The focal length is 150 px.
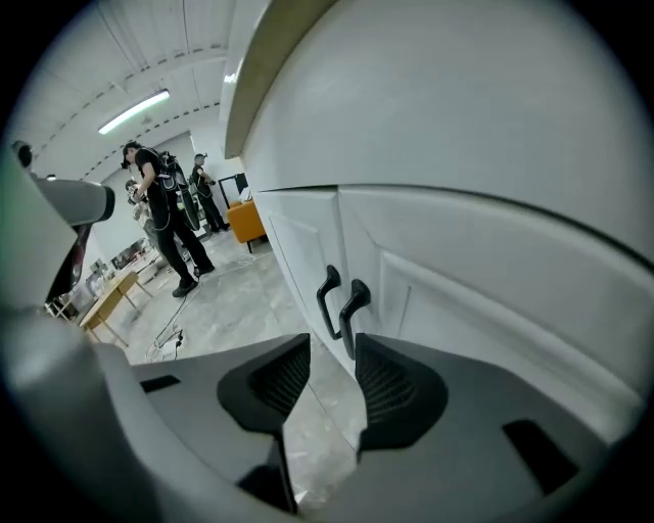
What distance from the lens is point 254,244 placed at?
1985 millimetres

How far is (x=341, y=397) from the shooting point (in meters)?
0.466

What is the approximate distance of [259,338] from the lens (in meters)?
0.759

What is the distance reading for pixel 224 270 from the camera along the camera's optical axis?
5.039 ft

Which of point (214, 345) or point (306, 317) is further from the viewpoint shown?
point (214, 345)

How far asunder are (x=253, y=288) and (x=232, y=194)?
2710 millimetres

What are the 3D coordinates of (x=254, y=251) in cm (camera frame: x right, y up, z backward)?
(-89.0, 10.2, -177.2)

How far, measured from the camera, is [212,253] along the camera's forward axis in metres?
2.120

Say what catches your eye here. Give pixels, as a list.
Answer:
- black handles (358,295)
- cabinet door (460,296)

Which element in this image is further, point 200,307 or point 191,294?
point 191,294

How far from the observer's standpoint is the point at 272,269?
53.00 inches

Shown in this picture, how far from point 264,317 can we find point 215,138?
13.328 ft

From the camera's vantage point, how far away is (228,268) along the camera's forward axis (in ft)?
5.115

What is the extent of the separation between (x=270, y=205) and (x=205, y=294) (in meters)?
1.491

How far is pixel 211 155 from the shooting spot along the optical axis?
2.593 m

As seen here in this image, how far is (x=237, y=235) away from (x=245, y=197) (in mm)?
1522

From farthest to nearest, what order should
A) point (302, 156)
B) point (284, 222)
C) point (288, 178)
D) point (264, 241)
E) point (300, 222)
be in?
point (264, 241) → point (284, 222) → point (300, 222) → point (288, 178) → point (302, 156)

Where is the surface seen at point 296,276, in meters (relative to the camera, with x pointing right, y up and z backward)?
(-0.067, -0.034, -0.322)
